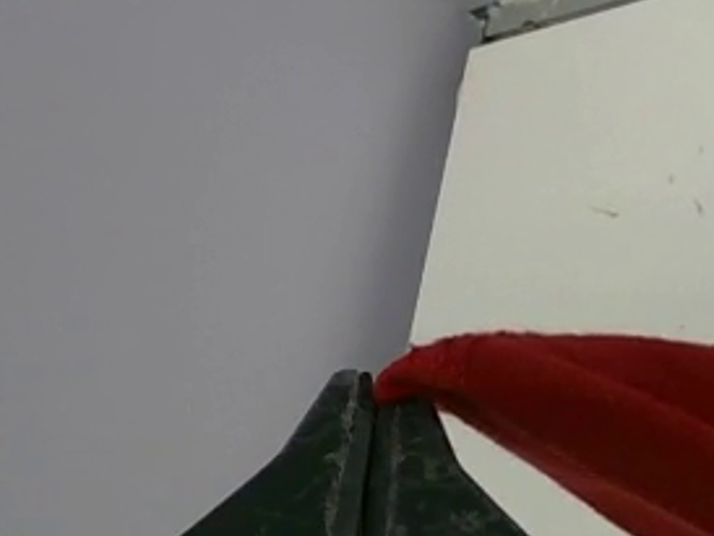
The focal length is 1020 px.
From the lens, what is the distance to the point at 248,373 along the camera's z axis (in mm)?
576

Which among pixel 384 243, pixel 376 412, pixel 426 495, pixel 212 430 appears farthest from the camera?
pixel 384 243

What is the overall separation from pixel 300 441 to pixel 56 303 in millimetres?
411

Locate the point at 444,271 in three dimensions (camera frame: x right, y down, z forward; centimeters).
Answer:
(5.3, 0.3, 61.1)

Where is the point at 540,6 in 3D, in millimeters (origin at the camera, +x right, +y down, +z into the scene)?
(119, -169, 655)

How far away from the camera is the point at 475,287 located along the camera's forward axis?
0.585 m

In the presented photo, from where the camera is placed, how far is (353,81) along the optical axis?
0.641m

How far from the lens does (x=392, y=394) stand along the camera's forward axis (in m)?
0.134

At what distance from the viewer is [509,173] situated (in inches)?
23.76

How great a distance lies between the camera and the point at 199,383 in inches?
21.82

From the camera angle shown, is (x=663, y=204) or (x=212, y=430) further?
(x=212, y=430)

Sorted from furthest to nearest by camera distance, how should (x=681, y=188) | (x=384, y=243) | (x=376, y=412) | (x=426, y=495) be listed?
(x=384, y=243) > (x=681, y=188) > (x=376, y=412) > (x=426, y=495)

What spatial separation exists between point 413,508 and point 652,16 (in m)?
0.529

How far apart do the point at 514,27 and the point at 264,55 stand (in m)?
0.177

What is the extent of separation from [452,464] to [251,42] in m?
0.512

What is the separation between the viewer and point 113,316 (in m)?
0.522

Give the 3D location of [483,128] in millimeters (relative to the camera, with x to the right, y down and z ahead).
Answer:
(80, -87, 637)

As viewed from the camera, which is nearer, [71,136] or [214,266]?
[71,136]

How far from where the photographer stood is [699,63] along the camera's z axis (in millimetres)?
530

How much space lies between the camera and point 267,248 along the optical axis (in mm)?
590

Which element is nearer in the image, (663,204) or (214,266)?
(663,204)

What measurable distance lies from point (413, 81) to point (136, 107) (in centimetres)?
20.9

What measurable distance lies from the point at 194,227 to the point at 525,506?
0.748 feet
